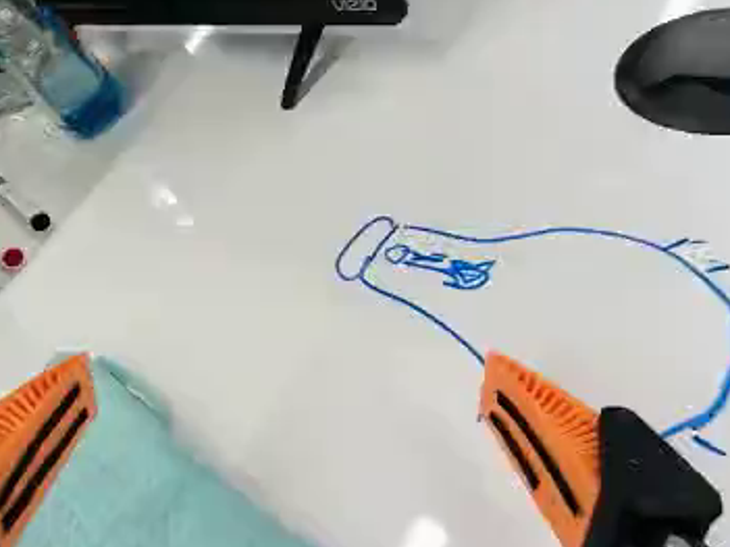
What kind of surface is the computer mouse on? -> A glossy white tabletop
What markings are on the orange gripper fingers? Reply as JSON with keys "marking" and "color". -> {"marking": "parallel stripes", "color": "black"}
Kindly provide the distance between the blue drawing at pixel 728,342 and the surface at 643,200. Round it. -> 7 cm.
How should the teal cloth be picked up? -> Pinch a raised fold or edge and lift
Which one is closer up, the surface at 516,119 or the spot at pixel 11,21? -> The surface at 516,119.
